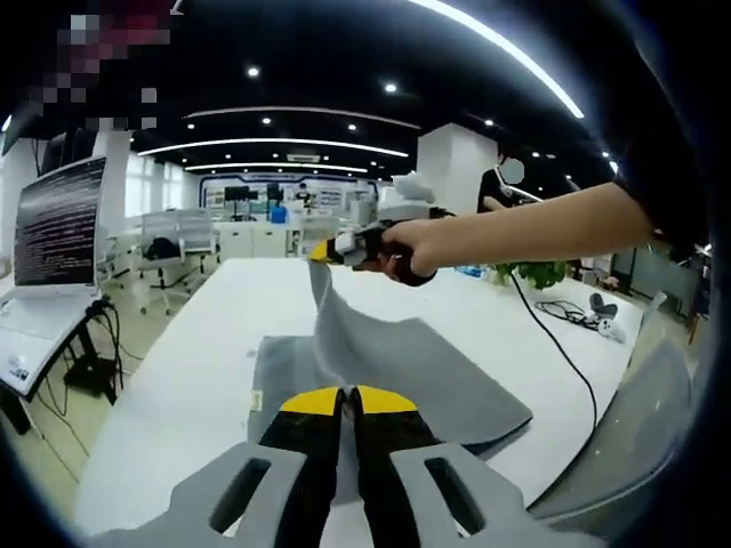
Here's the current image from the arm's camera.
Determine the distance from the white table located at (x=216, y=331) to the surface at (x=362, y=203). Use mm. 3623 mm
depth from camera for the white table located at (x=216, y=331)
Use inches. 17.2 in
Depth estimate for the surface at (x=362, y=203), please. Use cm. 379.5 cm
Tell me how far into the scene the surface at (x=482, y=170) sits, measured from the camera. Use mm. 3366 mm
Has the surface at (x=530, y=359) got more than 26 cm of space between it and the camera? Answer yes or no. yes
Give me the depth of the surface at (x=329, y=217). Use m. 2.988 m
